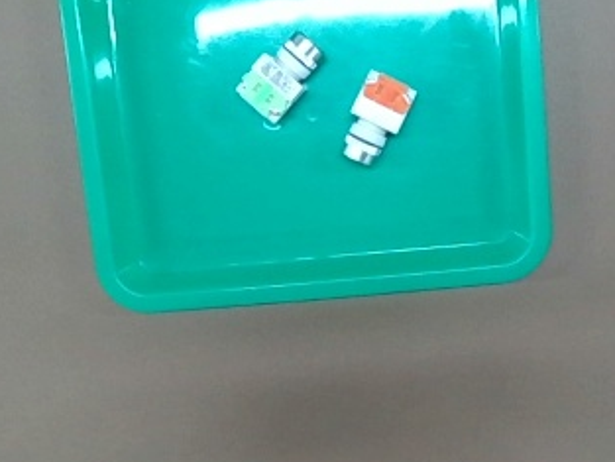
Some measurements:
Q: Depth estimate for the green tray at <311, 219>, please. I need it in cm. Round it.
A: Close to 58cm.
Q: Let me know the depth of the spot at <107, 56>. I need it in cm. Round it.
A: I'd estimate 56cm.
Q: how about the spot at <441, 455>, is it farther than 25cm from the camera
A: Yes
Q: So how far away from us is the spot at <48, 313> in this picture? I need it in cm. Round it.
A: Depth: 61cm.
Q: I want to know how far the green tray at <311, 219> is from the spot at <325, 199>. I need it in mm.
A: I'd say 18mm.
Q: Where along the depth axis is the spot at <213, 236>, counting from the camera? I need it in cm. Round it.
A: About 59cm from the camera.
